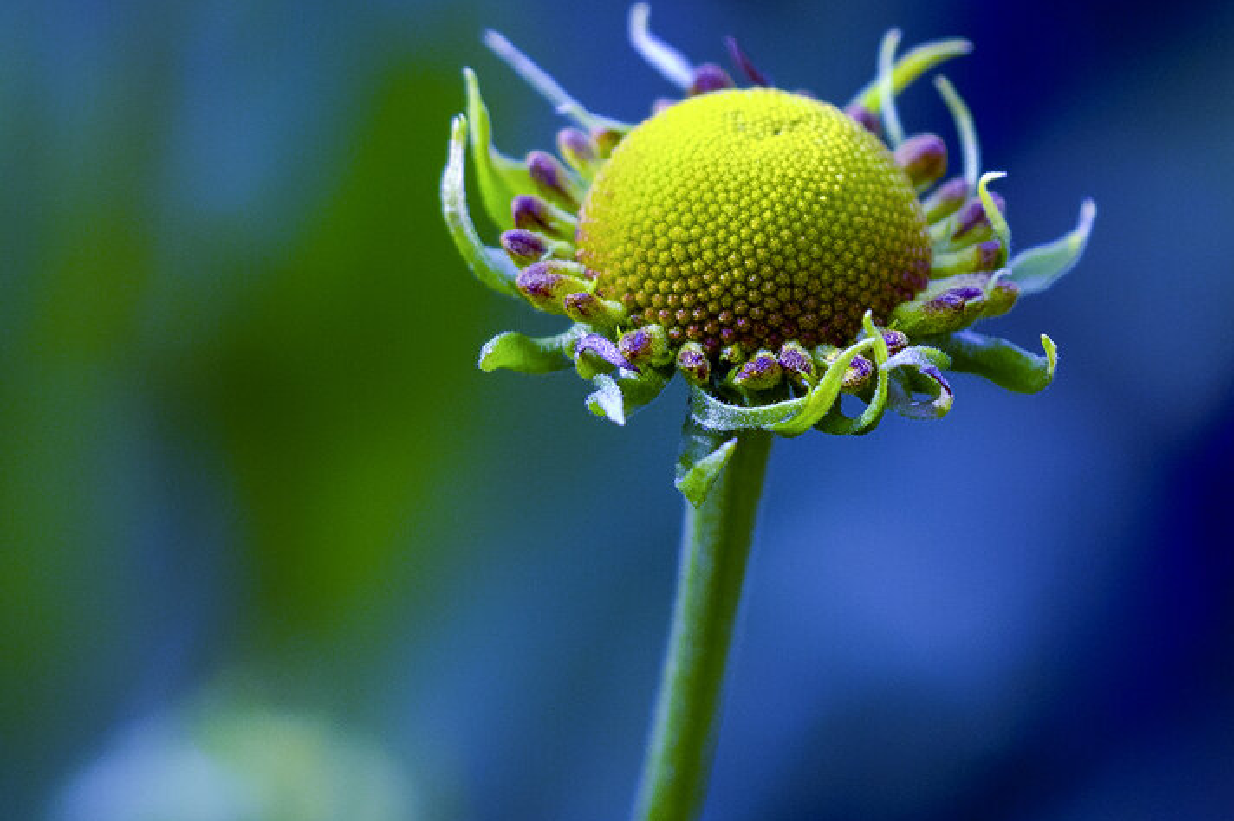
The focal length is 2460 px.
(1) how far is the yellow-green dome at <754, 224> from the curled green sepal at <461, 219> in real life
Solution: About 0.01 m
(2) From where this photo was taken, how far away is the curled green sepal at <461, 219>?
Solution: About 0.09 m
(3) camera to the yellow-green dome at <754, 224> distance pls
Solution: About 0.09 m
